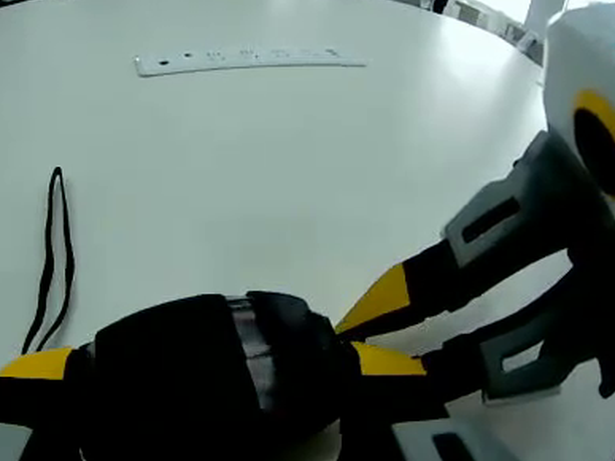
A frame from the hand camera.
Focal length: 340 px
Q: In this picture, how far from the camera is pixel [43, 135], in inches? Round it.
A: 8 inches.
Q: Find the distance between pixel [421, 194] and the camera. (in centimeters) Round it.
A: 26 centimeters.
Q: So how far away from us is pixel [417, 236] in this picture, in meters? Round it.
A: 0.23 meters.
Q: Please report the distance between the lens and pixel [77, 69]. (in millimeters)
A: 272 millimeters.
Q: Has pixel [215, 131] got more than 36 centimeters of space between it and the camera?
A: No.
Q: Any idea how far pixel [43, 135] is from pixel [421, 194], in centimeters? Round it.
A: 31 centimeters.
